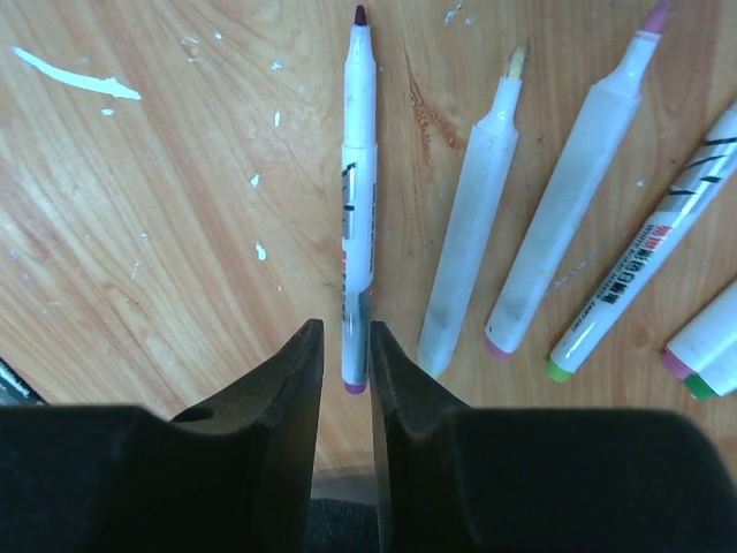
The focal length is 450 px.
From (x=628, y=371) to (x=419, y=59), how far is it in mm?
141

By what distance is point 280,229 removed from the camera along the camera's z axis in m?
0.15

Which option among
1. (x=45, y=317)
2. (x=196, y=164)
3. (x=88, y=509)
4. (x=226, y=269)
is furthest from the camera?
(x=45, y=317)

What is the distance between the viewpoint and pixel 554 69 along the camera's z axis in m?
0.11

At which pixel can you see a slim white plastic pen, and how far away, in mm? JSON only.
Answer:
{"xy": [358, 173], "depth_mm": 123}

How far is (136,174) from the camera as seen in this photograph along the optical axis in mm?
140

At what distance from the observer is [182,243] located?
154 millimetres

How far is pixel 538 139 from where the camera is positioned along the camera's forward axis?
0.12 metres

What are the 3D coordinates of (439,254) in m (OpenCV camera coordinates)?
(0.025, -0.006, 0.149)

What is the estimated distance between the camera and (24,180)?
0.14 meters

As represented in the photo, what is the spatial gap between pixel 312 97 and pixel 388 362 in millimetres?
74

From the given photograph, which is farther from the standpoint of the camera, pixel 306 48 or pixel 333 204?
pixel 333 204

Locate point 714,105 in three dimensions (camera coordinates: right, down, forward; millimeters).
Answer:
(91, -44, 116)

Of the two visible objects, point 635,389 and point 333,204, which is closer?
point 333,204

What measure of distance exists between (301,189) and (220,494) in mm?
99

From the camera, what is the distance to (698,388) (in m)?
0.16

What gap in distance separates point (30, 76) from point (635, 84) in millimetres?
162

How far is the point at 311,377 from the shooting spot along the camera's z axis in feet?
0.40
